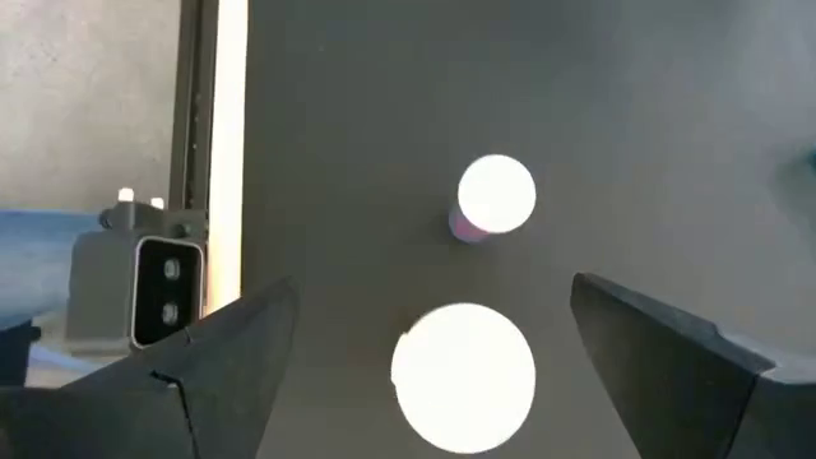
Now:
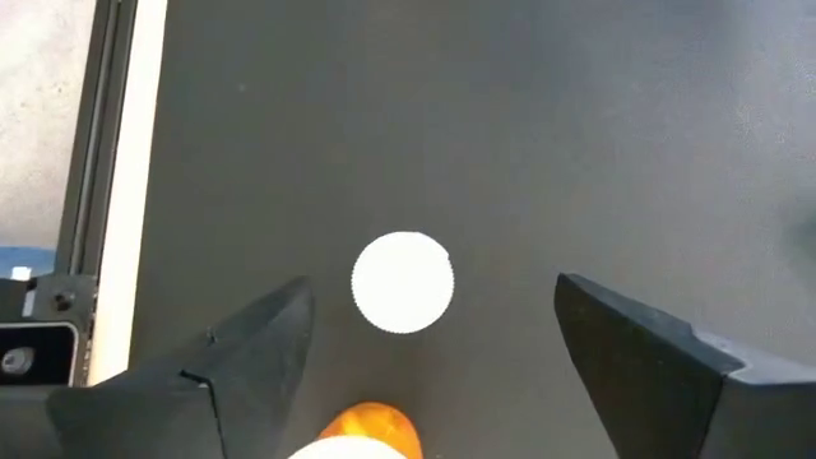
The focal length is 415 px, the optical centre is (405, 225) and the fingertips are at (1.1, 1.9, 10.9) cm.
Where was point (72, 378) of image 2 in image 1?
[201, 290]
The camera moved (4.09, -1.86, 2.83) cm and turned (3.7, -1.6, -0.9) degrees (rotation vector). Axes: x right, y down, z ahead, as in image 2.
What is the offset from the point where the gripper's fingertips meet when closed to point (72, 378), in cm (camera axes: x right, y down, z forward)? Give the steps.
Same point in image 1: (201, 290)
Lens distortion: small
Without the rotation = (201, 290) rotated by (-3.7, 1.6, 0.9) degrees = (212, 314)
Parallax in x = 212 - 72 = 140 px
Pixels from centre = 212 - 405 = -193 px
Depth = (focal length * move right - pixels from centre * move ahead) / parallax = (415 * 4.09 - (-193) * 2.83) / 140 = (1697.35 - (-546.19)) / 140 = 2243.54 / 140 = 16.0 cm
Right of the camera ~ -13.0 cm
Down from the camera ~ 6.0 cm
From the fingertips = (right, down, depth) - fingertips = (-13.0, 6.0, 16.0) - (1.1, 1.9, 10.9) = (-14.1, 4.1, 5.1) cm
Is that point where the fingertips would close? no
